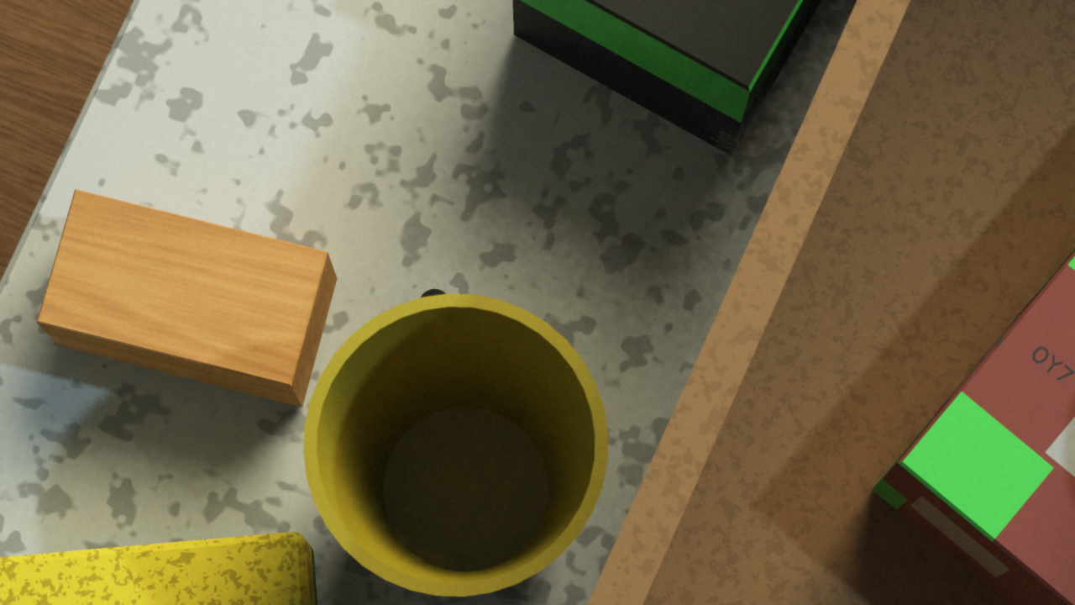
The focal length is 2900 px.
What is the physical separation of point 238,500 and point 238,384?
0.101 feet

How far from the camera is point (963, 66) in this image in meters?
0.755

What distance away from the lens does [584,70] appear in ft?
2.470

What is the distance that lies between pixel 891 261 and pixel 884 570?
79mm

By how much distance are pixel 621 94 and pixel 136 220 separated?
0.132 metres

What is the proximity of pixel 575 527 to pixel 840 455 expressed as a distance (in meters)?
0.114

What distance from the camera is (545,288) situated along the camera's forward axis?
2.453 feet

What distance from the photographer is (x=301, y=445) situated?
74.0 cm

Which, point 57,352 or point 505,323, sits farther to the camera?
point 57,352

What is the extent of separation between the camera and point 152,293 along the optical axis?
28.01 inches

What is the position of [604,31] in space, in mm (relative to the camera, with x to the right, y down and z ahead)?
(16, -66, 708)

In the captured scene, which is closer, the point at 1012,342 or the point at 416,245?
the point at 1012,342

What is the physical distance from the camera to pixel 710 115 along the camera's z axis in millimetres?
727

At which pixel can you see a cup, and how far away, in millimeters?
(455, 444), 736 millimeters

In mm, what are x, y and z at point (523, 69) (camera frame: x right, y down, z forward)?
(-4, -61, 758)

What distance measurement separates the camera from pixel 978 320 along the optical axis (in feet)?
2.438

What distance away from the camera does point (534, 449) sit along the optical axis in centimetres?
73.6

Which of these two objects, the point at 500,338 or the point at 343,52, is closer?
the point at 500,338
